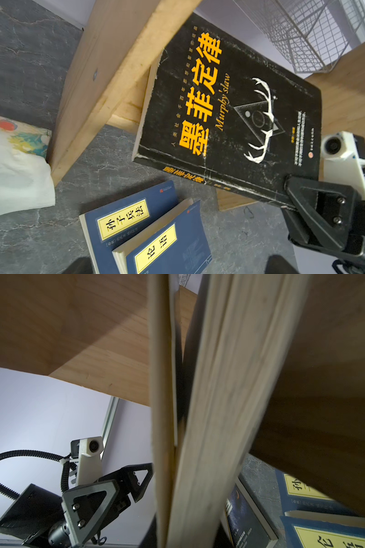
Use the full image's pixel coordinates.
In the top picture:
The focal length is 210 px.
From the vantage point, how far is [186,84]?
18.6 cm

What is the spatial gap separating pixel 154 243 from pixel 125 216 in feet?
0.204

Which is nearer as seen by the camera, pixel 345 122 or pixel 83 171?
pixel 83 171

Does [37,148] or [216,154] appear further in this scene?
[37,148]

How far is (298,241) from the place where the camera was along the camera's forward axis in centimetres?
24.5

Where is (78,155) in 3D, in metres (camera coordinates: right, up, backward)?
(-0.108, -0.018, -0.210)

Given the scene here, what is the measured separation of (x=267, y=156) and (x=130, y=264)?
23.2 cm

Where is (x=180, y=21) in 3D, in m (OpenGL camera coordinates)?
(-0.001, 0.051, -0.102)

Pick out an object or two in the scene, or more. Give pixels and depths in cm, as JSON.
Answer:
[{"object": "black book", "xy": [227, 107], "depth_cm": 20.2}]

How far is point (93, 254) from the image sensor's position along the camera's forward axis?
28.3 centimetres

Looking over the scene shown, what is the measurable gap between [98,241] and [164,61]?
0.257 m

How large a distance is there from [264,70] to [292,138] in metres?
0.075

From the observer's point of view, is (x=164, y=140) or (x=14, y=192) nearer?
(x=164, y=140)

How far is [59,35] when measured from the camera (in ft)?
1.354

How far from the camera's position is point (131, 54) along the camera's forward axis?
11.5cm

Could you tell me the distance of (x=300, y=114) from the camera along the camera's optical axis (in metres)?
0.246

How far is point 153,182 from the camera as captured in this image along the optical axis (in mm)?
417

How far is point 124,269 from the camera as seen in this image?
284 mm
